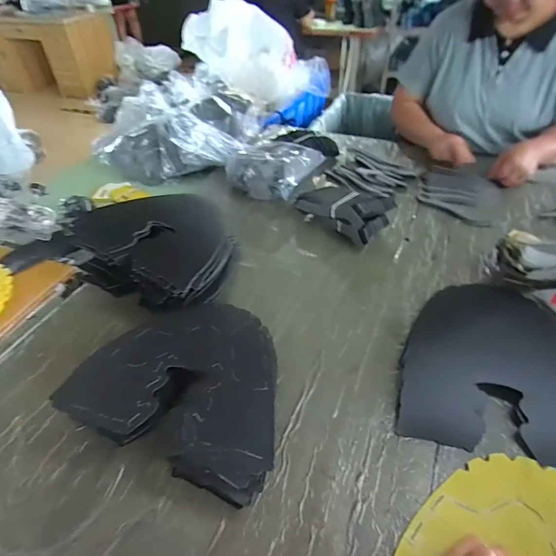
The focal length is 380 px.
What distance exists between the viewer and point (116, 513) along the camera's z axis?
0.426 metres

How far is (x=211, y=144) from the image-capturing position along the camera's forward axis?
966mm

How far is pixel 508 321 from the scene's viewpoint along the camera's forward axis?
2.076 feet

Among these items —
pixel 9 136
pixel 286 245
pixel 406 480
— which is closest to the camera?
pixel 406 480

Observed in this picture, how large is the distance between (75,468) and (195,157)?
0.781 metres

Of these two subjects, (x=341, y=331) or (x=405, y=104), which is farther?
(x=405, y=104)

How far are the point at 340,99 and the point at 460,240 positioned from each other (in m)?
1.114

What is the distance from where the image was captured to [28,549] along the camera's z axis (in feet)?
1.294

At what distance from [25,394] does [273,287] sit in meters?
0.407

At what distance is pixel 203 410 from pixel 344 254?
449mm

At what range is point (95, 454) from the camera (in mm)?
474

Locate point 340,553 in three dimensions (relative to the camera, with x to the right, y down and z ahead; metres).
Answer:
(0.065, 0.287, 0.397)

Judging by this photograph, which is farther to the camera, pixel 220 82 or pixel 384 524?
pixel 220 82

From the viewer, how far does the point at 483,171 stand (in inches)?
40.82

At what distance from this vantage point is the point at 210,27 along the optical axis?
1.367m

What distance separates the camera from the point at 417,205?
2.921 ft

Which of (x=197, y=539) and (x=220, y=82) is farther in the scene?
(x=220, y=82)

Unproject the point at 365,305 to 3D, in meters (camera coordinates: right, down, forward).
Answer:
(0.154, 0.049, 0.670)

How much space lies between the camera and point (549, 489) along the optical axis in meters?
0.420

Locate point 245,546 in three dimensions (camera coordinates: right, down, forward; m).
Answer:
(-0.034, 0.283, 0.400)

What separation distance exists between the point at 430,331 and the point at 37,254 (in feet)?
2.499

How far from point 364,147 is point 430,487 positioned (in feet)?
3.047

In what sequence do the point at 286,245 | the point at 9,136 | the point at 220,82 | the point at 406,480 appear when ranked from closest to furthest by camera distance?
the point at 406,480 → the point at 286,245 → the point at 220,82 → the point at 9,136
